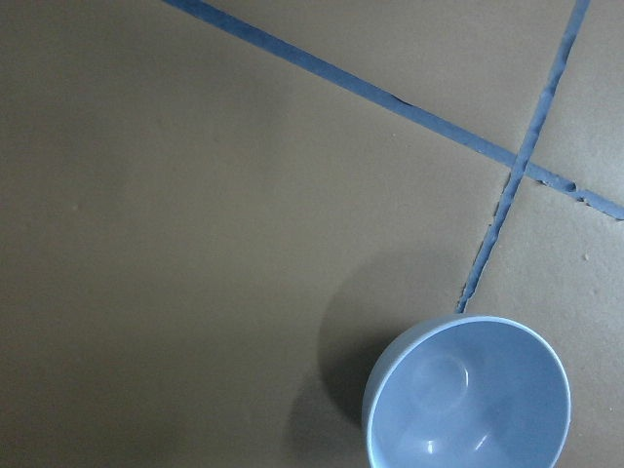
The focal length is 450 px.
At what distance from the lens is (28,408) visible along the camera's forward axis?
273mm

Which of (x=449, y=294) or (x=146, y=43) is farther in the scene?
(x=449, y=294)

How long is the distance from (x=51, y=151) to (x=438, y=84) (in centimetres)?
24.2

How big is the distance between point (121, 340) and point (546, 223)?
0.300 metres

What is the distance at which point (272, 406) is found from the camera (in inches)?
11.92

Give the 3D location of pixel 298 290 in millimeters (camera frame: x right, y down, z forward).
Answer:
(-9, 35, 297)

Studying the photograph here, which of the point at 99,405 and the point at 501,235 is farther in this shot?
the point at 501,235

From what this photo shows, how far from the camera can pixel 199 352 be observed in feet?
0.949

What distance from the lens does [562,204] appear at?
32.9 centimetres

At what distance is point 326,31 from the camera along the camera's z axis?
282mm

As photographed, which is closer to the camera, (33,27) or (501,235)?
(33,27)

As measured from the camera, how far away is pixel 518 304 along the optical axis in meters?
0.331

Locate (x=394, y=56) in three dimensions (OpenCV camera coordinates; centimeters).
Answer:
(5.3, -11.7, 29.2)

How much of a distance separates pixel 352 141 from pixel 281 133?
0.047 metres

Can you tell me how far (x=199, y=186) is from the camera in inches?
10.95

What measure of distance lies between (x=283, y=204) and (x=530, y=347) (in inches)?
7.02

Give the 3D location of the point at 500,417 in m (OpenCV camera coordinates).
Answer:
(0.129, 0.124, 0.311)

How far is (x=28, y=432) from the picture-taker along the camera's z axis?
0.901 feet

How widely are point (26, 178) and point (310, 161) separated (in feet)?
0.545

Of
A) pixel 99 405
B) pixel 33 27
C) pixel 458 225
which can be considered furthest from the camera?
pixel 458 225

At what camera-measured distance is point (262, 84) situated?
279 mm

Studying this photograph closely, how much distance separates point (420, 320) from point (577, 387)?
0.146 meters

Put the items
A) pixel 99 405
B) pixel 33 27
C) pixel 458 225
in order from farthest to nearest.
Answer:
pixel 458 225 → pixel 99 405 → pixel 33 27
